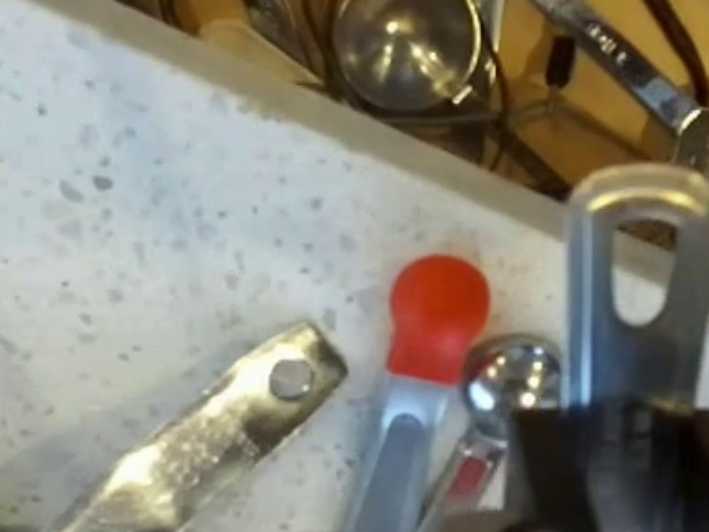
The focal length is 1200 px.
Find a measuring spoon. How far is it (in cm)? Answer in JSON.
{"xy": [632, 357], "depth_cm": 17.2}
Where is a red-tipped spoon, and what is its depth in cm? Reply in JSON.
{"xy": [437, 312], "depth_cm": 22.9}
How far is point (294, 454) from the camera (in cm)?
25.2
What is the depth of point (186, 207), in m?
0.23
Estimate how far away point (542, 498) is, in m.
0.14
